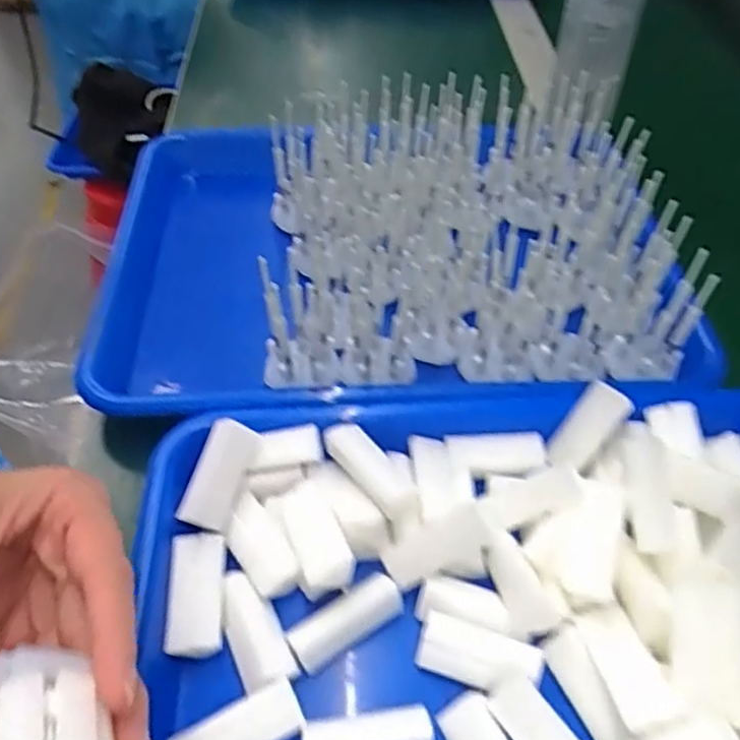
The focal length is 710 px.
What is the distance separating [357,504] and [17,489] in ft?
0.42

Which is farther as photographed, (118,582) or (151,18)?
(151,18)

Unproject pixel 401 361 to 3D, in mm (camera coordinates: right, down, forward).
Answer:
(16, -4, 362)

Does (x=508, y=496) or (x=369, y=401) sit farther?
(x=369, y=401)

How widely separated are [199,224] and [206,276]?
47 millimetres

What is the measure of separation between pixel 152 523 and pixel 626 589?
19.5 centimetres

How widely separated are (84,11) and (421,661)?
1.20 meters

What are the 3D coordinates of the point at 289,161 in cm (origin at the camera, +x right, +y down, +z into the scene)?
(-5.0, -12.9, 43.5)

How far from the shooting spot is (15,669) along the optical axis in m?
0.19

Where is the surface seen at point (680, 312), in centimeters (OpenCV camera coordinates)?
(15.5, -2.9, 34.8)

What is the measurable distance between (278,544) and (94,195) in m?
0.80

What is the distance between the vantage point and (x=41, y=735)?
17.6cm

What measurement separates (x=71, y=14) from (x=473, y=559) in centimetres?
118.5

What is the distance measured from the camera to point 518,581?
0.29m

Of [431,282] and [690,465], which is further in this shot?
[431,282]

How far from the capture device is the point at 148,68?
1.12 m

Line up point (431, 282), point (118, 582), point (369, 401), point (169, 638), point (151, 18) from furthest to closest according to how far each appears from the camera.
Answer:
point (151, 18) > point (431, 282) > point (369, 401) > point (169, 638) > point (118, 582)

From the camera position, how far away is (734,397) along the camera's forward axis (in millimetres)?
334

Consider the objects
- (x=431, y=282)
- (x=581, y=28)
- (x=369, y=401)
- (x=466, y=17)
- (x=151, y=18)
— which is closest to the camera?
(x=369, y=401)

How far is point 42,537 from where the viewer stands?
0.23 m

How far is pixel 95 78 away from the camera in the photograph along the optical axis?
1.03 meters

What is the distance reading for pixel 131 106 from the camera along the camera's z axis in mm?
1006

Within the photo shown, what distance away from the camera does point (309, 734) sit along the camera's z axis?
0.845 feet
